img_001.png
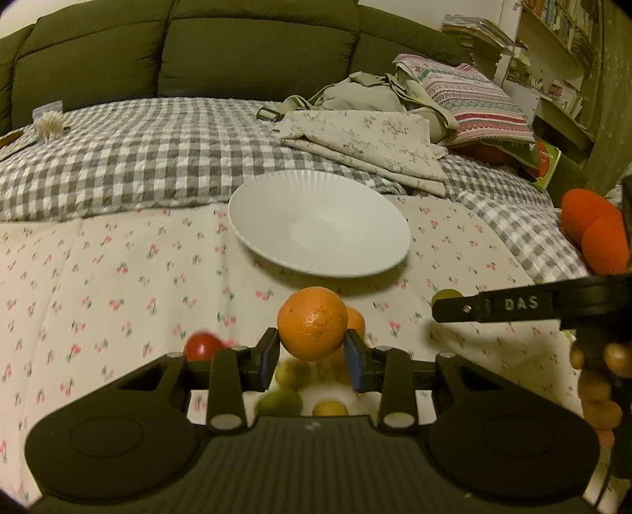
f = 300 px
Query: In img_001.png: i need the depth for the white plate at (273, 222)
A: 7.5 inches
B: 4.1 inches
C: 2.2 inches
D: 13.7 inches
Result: D
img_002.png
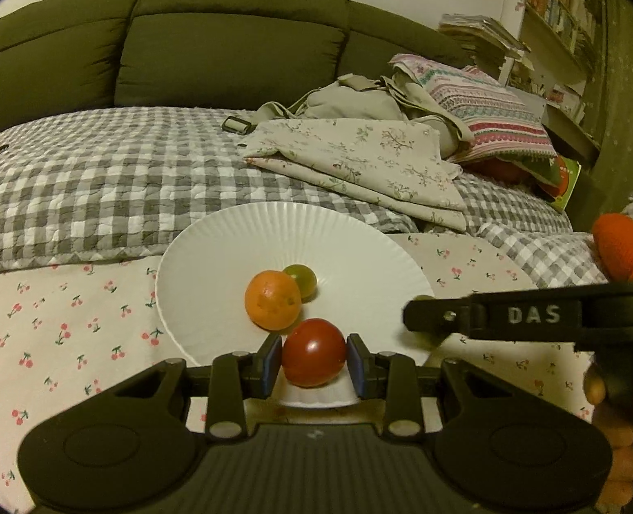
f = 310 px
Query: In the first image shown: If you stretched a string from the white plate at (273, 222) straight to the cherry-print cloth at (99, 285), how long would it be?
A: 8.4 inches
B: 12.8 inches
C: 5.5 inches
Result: A
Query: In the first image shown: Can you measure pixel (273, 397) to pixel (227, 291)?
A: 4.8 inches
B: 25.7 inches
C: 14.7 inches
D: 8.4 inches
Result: A
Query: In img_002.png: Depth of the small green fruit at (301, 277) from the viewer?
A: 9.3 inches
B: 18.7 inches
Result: A
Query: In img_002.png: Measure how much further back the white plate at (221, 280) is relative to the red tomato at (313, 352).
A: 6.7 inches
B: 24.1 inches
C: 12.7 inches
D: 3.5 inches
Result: D
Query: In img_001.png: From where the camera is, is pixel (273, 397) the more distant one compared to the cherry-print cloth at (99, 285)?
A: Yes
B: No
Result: B
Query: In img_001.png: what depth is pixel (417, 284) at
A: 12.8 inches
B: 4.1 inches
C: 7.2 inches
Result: A
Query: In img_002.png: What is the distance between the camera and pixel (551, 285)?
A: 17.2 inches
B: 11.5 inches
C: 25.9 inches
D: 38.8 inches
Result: B
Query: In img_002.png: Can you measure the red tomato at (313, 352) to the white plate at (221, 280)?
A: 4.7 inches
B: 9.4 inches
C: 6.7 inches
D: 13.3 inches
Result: A
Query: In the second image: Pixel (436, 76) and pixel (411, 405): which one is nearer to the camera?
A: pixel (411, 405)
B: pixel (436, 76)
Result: A
